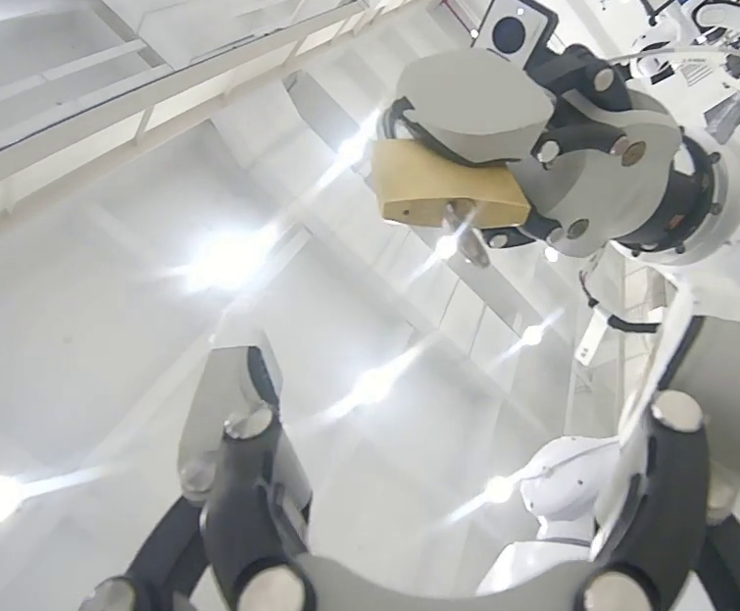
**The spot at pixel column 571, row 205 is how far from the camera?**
185 mm

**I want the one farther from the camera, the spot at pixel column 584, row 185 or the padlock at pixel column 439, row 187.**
the spot at pixel column 584, row 185

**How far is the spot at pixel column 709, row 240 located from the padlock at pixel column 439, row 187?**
188 mm

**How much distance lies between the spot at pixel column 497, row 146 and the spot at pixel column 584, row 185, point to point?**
58 mm

